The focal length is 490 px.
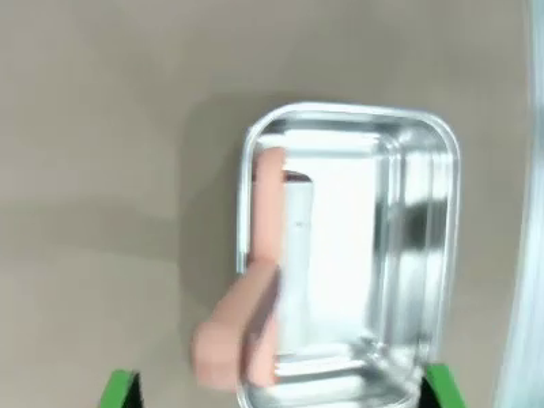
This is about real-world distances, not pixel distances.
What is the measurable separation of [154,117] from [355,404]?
21.6 centimetres

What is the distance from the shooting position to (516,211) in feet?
1.19

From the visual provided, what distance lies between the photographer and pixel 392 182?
325 mm

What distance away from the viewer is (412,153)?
30.8 centimetres

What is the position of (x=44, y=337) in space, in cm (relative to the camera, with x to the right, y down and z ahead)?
(-14.4, 8.2, 28.2)

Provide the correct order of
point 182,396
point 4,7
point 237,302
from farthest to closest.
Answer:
1. point 182,396
2. point 4,7
3. point 237,302

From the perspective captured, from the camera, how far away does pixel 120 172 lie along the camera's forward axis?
28.5 centimetres

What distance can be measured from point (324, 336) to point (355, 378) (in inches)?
1.45

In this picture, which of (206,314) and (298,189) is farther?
(206,314)

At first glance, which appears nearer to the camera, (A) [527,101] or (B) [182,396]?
(B) [182,396]

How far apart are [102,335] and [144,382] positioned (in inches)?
1.69

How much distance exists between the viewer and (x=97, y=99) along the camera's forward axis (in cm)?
27.6

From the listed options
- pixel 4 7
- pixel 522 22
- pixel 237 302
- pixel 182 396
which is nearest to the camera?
pixel 237 302

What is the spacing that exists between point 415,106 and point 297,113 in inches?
4.52

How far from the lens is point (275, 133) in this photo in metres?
0.29

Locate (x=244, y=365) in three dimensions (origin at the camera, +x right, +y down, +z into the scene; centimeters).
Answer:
(-1.0, 5.5, 16.2)

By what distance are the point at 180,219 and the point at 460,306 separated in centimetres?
22.4

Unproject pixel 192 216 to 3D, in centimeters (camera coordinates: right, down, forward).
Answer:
(-4.9, 0.8, 29.9)

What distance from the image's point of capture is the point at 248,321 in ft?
0.56

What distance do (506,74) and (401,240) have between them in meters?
0.16

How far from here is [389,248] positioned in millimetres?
330

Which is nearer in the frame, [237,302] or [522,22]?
[237,302]

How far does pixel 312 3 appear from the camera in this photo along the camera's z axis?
302 millimetres
